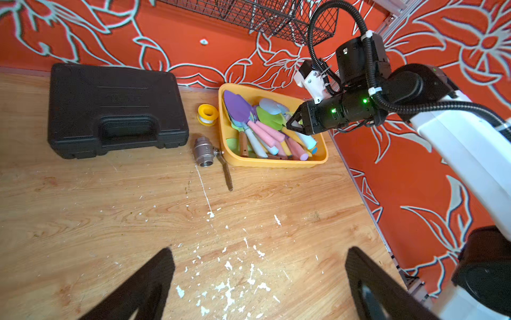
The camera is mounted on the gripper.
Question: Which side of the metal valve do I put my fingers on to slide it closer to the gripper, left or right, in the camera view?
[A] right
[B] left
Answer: [B] left

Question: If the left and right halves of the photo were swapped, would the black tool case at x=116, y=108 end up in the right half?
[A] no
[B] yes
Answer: [B] yes

